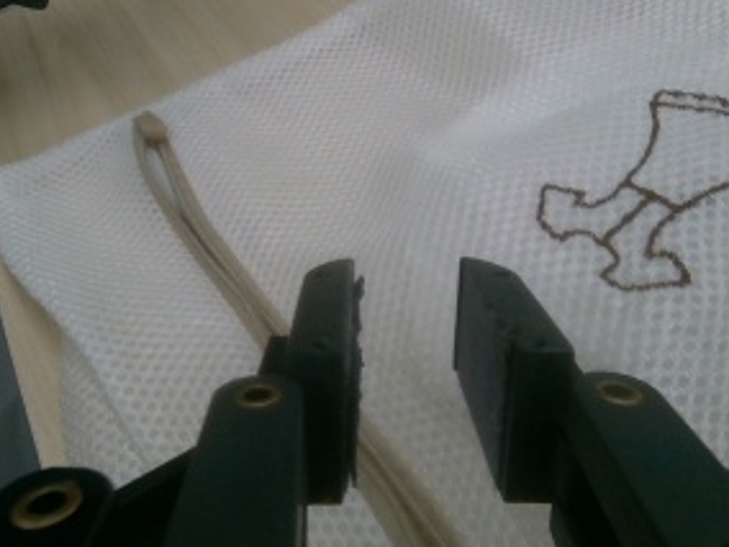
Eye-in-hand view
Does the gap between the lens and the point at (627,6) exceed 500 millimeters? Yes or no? No
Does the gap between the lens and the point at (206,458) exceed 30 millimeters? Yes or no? Yes
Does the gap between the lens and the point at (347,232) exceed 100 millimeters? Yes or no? Yes
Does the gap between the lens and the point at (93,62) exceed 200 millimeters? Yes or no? Yes
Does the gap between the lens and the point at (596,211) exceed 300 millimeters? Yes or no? No
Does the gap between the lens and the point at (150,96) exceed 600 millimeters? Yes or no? No
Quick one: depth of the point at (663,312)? Approximately 136 millimeters.
